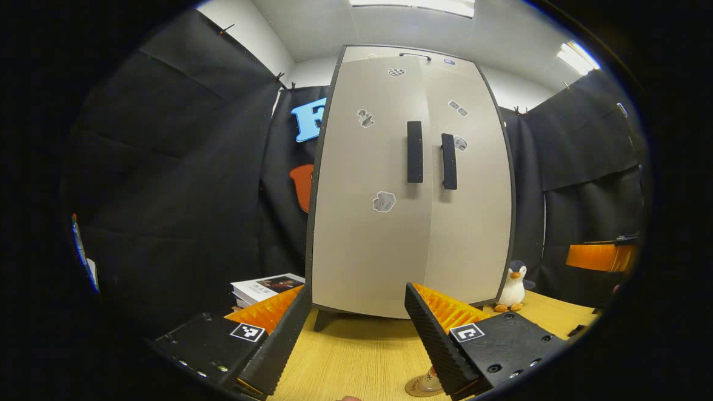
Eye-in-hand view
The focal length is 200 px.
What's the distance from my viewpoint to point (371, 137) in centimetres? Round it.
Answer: 42 centimetres
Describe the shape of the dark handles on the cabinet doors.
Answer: The handles are long, upright rectangular bars.
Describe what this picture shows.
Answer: A fisheye view shows two gripper fingers with orange pads in front of a two-door cabinet on a wooden surface, with a penguin plush toy to the right, a stack of books or magazines to the left, and black curtains behind.
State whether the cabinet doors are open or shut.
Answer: They are shut.
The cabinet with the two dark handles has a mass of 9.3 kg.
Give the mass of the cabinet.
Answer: 9.3 kg
